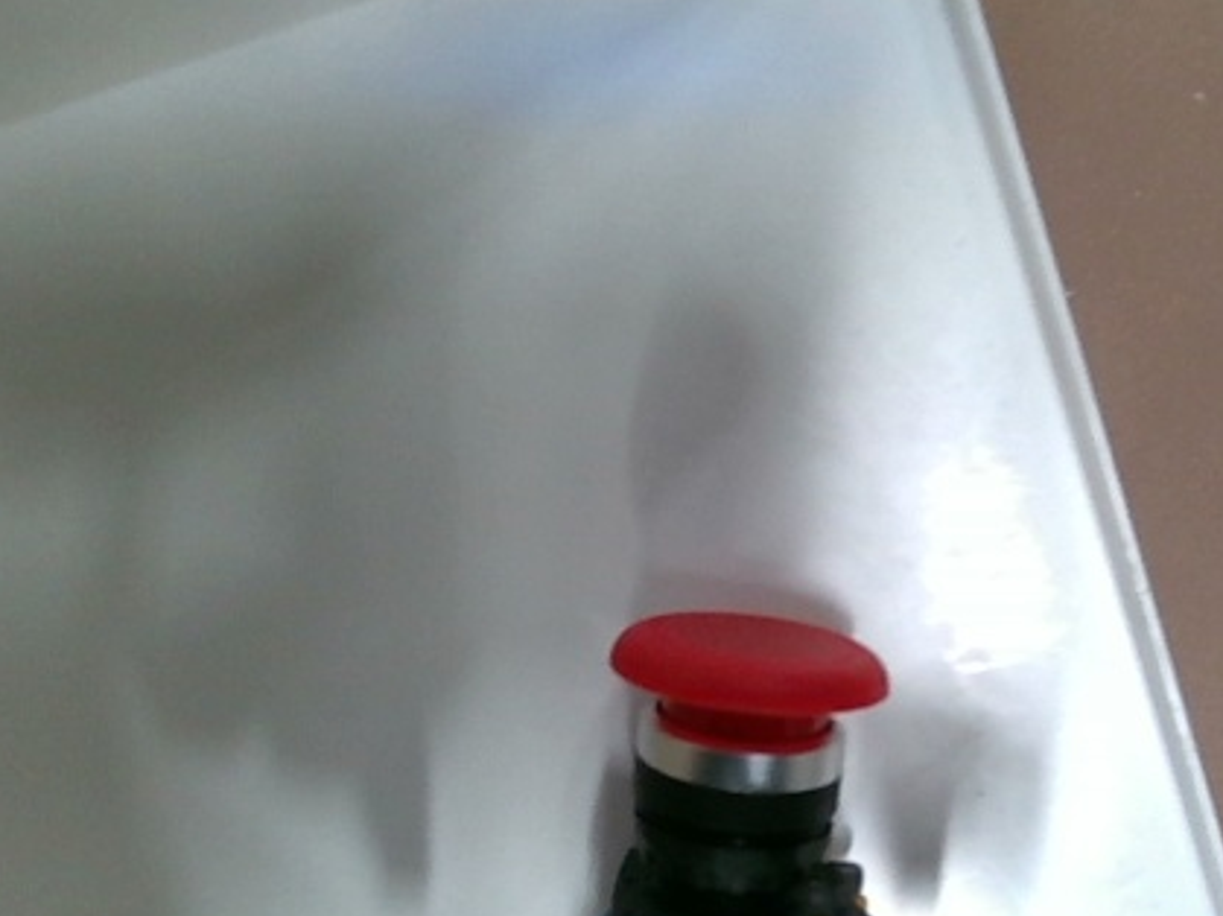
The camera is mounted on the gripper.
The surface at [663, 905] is 0.02 m above the table.
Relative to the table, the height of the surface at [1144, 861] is 0.00 m.
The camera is 0.20 m above the table.
